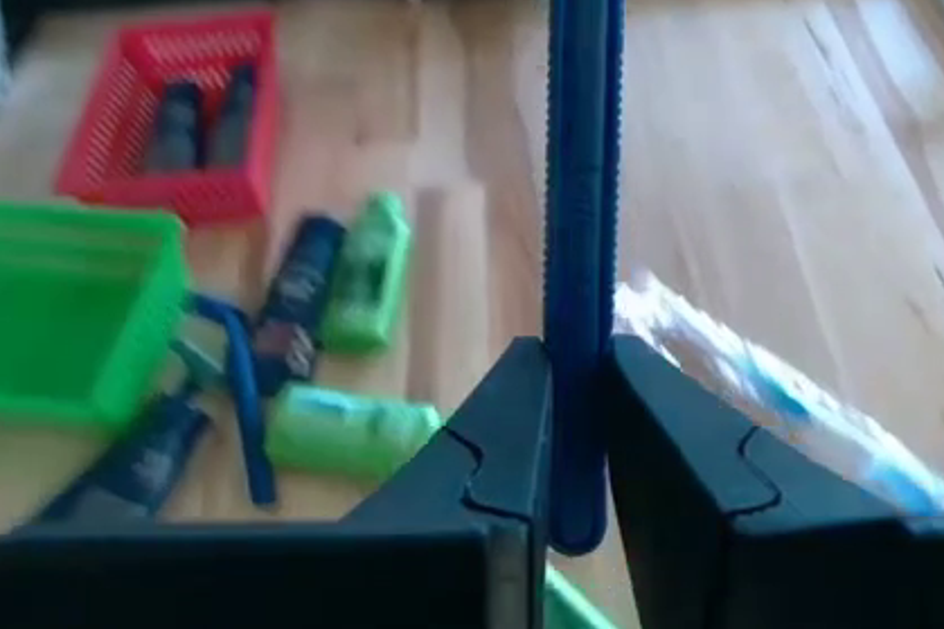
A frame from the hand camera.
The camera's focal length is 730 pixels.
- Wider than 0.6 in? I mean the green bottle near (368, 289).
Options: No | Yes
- Yes
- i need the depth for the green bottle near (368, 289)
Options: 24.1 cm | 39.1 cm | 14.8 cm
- 39.1 cm
